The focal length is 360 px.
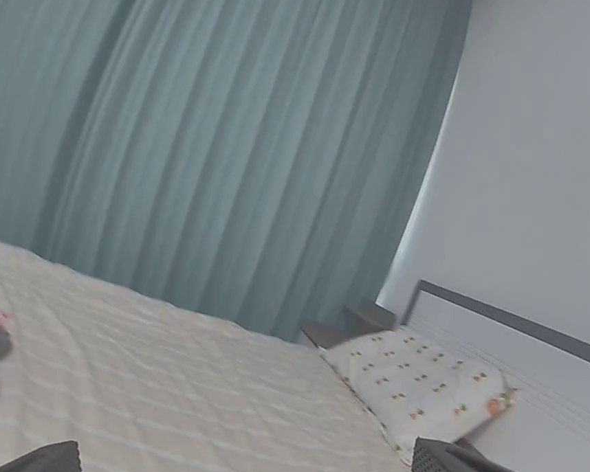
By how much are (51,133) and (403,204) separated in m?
1.787

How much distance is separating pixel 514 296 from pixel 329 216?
0.973 meters

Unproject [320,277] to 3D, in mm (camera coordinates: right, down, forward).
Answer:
(134, 216, 1881)

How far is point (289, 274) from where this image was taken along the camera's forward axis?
179.6 cm

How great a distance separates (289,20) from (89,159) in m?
1.189

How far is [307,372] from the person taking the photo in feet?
3.890

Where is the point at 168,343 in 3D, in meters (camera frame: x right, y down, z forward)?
(-0.374, 0.321, 0.986)

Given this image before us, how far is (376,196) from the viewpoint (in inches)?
73.94

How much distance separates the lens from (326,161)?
1785 millimetres

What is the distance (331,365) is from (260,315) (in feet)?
1.786

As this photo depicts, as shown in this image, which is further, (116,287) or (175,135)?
(175,135)

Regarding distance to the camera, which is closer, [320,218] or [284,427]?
[284,427]

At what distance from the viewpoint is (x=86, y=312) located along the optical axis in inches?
37.20

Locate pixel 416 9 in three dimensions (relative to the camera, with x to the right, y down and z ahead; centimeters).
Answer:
(71.4, -128.9, 183.8)

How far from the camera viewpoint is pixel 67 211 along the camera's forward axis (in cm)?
144.1

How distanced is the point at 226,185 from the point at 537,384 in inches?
56.81

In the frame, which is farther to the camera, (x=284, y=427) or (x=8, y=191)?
(x=8, y=191)

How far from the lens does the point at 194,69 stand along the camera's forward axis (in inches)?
61.74

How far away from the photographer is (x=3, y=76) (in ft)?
4.223

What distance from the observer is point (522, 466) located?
2.526 feet

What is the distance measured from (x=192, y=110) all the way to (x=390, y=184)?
1069mm

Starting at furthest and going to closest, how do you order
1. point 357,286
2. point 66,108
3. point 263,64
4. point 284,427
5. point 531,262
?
point 357,286 → point 263,64 → point 66,108 → point 531,262 → point 284,427

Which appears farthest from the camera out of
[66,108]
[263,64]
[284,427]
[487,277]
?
[263,64]
